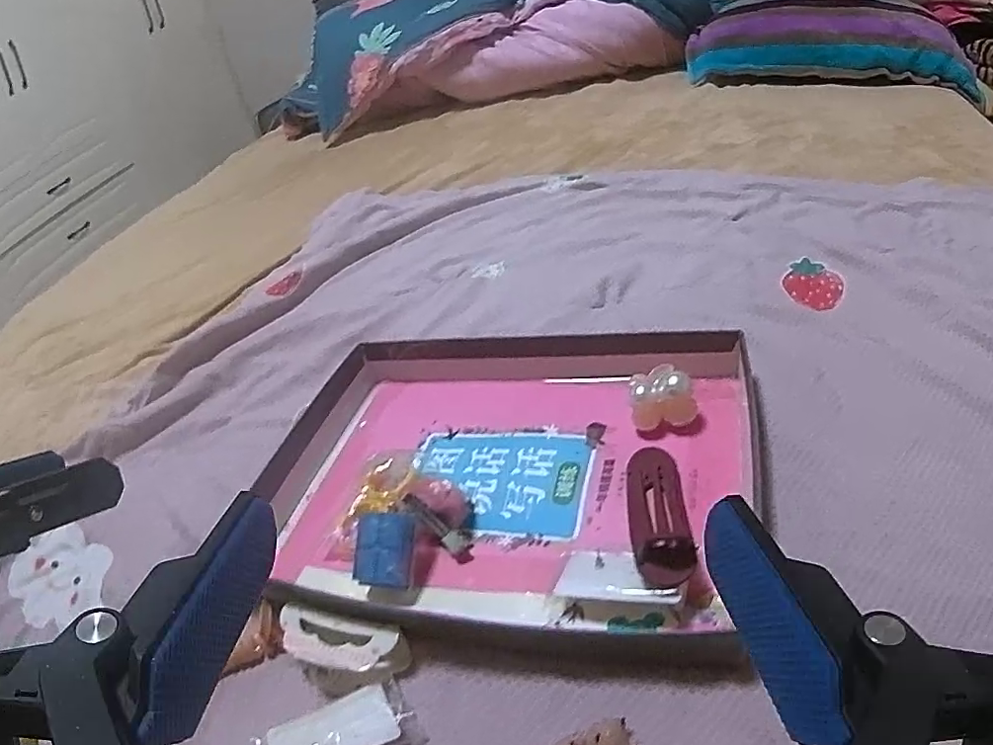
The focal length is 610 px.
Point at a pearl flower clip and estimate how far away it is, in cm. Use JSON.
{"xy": [660, 397], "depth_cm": 37.3}
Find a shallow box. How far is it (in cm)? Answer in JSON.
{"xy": [751, 443], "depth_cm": 31.8}
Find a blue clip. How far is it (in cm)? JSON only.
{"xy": [382, 549], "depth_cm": 31.8}
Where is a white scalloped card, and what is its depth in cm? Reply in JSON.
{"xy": [341, 636], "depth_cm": 29.1}
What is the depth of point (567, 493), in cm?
35.7
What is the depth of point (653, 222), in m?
0.625
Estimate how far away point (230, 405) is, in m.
0.528
